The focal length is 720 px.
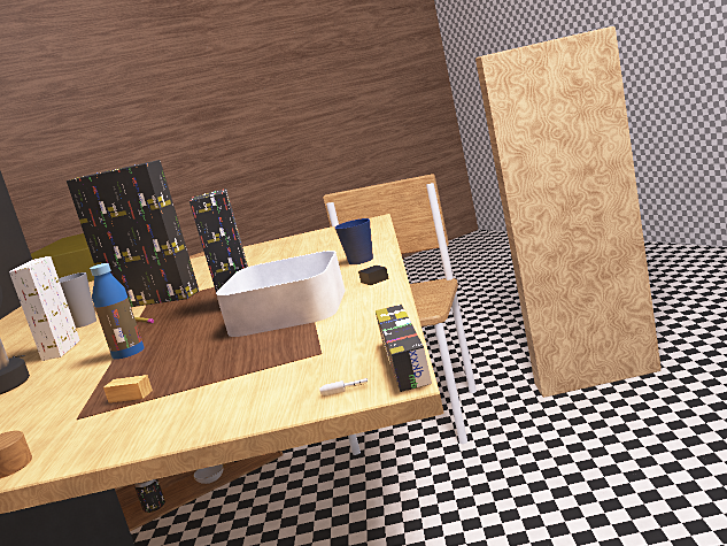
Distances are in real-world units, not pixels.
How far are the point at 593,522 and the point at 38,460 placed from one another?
143.5 cm

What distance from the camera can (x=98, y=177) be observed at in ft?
5.065

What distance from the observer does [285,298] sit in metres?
1.190

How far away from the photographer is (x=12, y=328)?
1.704 meters

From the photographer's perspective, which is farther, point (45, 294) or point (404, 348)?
point (45, 294)

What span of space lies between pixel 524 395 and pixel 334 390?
1878 mm

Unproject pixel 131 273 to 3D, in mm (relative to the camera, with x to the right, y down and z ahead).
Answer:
(-503, 0, 1593)

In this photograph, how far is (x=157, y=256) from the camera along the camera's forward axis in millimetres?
1561

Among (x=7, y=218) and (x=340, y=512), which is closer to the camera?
(x=7, y=218)

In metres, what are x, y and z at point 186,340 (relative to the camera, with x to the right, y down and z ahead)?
(-0.305, 0.117, 1.266)

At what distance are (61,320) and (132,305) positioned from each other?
0.239 meters

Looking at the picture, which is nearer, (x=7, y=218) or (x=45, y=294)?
(x=45, y=294)

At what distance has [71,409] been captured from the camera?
106.4 cm

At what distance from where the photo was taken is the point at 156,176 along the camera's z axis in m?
1.531

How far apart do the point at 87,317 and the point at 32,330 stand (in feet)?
0.690

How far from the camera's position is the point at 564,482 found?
6.745ft

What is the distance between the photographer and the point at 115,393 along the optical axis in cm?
104.3

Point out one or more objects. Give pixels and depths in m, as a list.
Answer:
- cup (78, 299): 1.536 m
- block (128, 389): 1.035 m
- cylinder (1, 455): 0.881 m
- box (136, 232): 1.559 m
